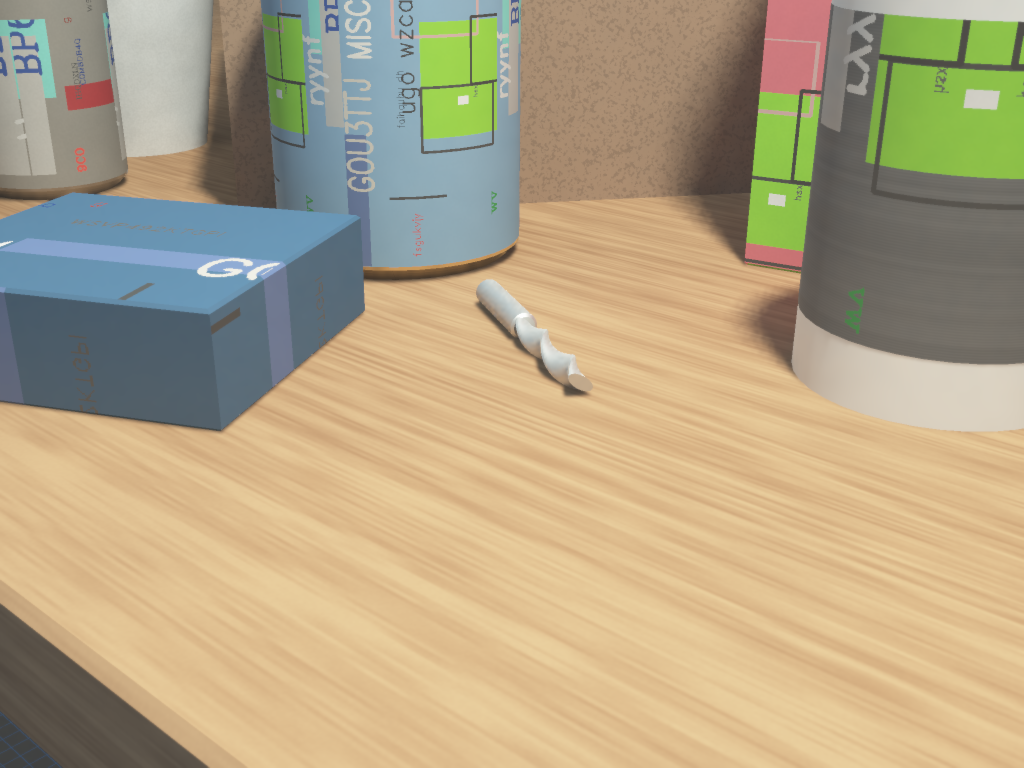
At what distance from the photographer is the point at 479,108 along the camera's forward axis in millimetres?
310

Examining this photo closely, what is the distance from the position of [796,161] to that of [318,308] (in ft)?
0.472

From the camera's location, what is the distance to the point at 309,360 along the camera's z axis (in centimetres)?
26.7

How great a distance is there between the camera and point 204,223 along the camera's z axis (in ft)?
0.913

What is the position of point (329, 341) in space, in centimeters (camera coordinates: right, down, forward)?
(-4.5, -1.0, 27.8)

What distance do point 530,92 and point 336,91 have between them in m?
0.108

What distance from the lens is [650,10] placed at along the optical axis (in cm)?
38.9

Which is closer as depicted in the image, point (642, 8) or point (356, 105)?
point (356, 105)

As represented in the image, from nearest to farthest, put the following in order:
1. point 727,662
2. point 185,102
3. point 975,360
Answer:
point 727,662 → point 975,360 → point 185,102

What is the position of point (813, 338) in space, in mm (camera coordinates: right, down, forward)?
(66, -10, 249)

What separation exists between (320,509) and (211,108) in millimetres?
436

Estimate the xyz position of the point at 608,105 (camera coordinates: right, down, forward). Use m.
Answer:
(0.034, -0.098, 0.399)

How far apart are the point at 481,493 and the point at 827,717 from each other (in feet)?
0.255

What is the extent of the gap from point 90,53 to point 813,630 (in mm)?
335

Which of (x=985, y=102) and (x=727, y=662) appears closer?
(x=727, y=662)

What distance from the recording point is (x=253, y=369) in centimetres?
24.0

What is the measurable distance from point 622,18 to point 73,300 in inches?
9.11

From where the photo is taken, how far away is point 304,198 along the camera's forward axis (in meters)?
0.319

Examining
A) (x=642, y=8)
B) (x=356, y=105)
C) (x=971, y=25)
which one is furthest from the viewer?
(x=642, y=8)

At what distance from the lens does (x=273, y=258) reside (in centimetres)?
25.1

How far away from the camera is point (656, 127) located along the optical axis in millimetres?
406

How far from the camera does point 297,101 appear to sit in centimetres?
30.8
